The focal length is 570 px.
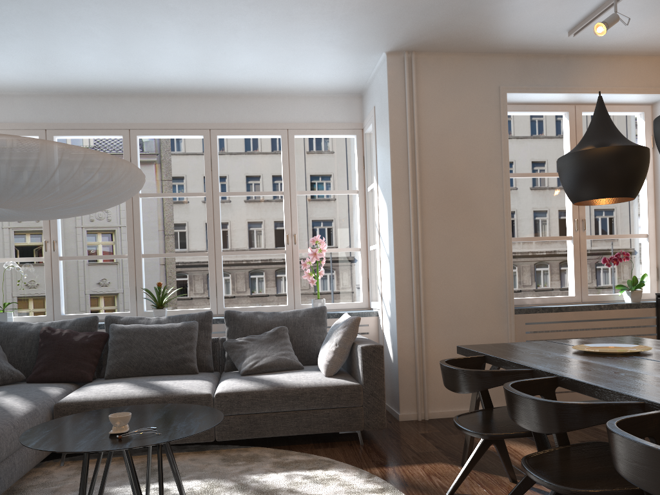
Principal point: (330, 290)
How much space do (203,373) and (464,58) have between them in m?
3.11

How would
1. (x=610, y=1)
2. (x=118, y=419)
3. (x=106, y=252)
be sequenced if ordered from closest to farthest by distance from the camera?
(x=118, y=419) → (x=610, y=1) → (x=106, y=252)

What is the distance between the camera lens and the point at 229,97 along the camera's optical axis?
508cm

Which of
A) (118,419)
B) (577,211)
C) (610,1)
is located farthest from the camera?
(577,211)

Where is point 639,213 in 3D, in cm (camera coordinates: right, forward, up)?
(2869, 5292, 718)

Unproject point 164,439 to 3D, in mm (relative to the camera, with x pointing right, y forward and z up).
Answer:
(-652, 2247, -587)

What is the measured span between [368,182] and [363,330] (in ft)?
38.6

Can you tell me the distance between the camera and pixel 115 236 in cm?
5859

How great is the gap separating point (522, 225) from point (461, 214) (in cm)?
4829

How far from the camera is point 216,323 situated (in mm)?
4761

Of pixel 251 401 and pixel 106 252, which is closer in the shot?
pixel 251 401

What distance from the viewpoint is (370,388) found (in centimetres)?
371

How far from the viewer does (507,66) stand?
4.43 metres

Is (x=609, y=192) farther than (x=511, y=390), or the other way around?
(x=609, y=192)

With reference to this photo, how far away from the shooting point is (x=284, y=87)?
4981 millimetres

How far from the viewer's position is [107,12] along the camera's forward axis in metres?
3.52

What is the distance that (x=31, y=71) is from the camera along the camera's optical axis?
4394 millimetres

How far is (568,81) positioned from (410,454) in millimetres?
3158

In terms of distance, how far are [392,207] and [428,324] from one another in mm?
935

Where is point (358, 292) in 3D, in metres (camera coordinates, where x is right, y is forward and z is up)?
(2.83, 57.59, -0.26)

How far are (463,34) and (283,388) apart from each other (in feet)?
9.06

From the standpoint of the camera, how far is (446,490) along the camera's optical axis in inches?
113

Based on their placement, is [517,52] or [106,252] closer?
[517,52]
